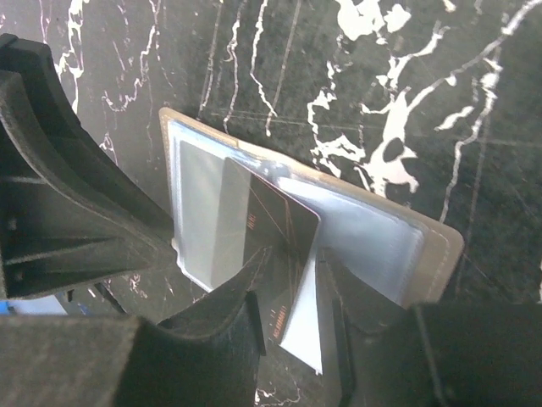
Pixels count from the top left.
Input: Checking: how far is the surface at (4, 204) from my camera right now, in cm?
Output: From the viewpoint of this photo, the surface at (4, 204) is 15.7 cm away.
Input: Check if the surface at (207, 50) is closer to camera than the surface at (415, 148). Reply YES or NO.
Output: NO
Input: How much distance separates the camera from the surface at (485, 158), in cm?
Output: The photo places the surface at (485, 158) at a depth of 10.6 cm.
Input: Is it the case that the surface at (406, 56) lies farther from the camera than the surface at (223, 199)? Reply YES or NO.
Output: NO
Input: Not the pixel distance, the real one: how far is the surface at (393, 75) from the surface at (406, 56), in cm?
Output: The Euclidean distance from the surface at (393, 75) to the surface at (406, 56) measures 0.7 cm.
